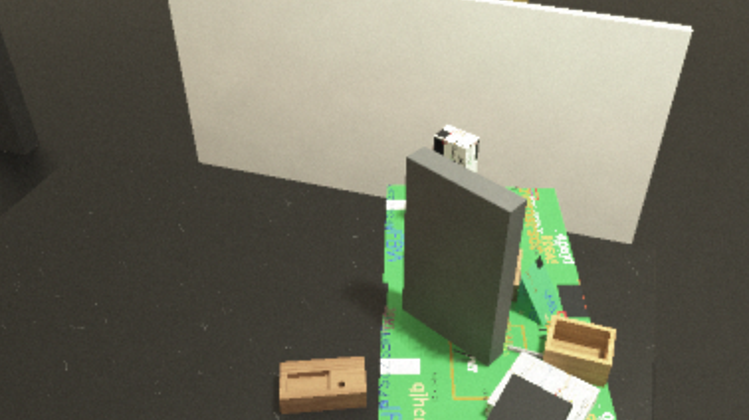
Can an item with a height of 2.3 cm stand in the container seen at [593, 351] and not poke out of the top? Yep
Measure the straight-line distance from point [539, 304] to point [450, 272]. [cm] 16.6
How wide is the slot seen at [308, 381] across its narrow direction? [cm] 2.7
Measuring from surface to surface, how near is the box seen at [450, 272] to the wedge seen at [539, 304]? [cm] 7.1
